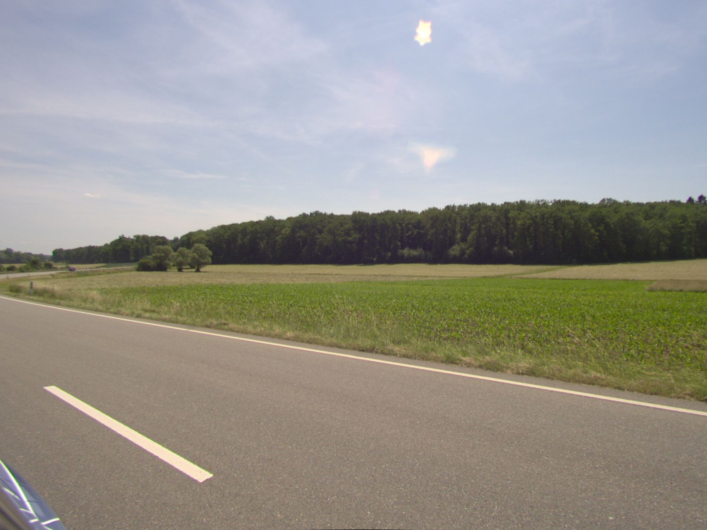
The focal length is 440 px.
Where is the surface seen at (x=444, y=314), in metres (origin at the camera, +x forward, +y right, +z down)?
(22.97, 4.76, 2.52)

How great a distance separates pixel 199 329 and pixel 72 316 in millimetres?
7872

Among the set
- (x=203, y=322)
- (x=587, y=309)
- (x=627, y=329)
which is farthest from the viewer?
(x=587, y=309)

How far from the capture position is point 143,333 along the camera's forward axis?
1118 centimetres

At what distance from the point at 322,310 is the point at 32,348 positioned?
61.3ft

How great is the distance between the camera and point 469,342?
1624 cm

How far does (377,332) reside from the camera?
424 inches

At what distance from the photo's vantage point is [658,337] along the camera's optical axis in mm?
16709

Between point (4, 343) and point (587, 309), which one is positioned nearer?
point (4, 343)

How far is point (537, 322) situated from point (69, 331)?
1636 centimetres

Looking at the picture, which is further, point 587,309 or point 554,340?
point 587,309

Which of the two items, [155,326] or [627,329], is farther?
[627,329]

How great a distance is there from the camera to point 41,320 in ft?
48.2

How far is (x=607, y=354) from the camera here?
13277 mm

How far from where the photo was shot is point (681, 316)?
69.1 feet

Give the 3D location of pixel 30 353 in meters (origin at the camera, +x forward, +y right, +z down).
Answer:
(8.48, -6.09, 1.63)

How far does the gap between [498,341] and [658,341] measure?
5037mm

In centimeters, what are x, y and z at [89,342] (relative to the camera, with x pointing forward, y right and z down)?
(976, -574, 164)

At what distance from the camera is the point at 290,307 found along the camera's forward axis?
28740 millimetres

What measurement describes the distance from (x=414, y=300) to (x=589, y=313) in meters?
12.6

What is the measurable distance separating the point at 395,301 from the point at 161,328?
72.3 feet

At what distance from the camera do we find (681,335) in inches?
594

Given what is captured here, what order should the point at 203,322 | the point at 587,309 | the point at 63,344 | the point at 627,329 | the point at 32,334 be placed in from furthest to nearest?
the point at 587,309 > the point at 627,329 > the point at 203,322 > the point at 32,334 > the point at 63,344
